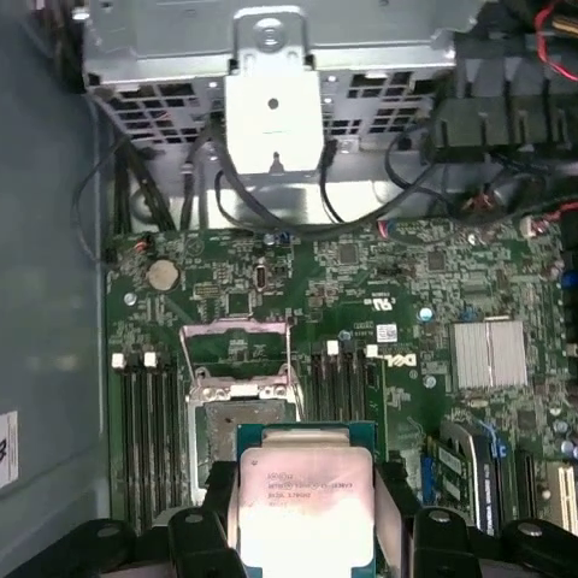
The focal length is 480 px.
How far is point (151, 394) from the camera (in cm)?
31.2
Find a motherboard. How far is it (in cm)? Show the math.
Location: (424, 331)
Endpoints: (108, 368), (577, 384)
Size in the image = √((577 − 108)² + (384 − 368)²) = 469 px
Real size ≈ 30.2 cm
Depth = focal length × real size / size in the image = 480 × 30.2 / 469 = 30.9 cm
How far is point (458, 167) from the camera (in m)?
0.329
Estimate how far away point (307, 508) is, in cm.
14.8
